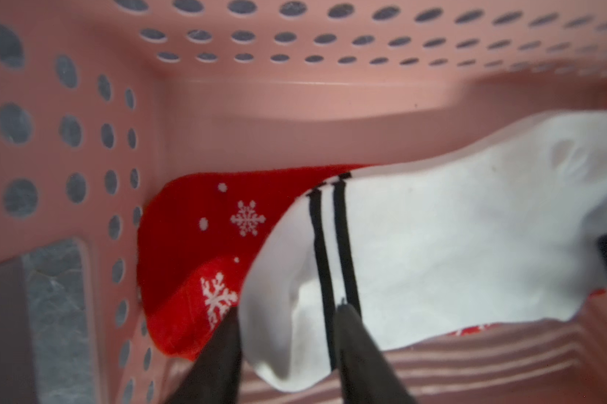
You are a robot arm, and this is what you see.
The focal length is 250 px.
Question: If the wrist camera were aimed at the striped sock seen at [444, 254], which way should it pan to aim at the snowflake socks seen at [197, 224], left or right?
Answer: left

Question: Trimming a strip off just one side edge, which side, right or left, would you crop to cut out the snowflake socks seen at [197, 224] but keep the striped sock seen at [444, 254]?
Answer: left

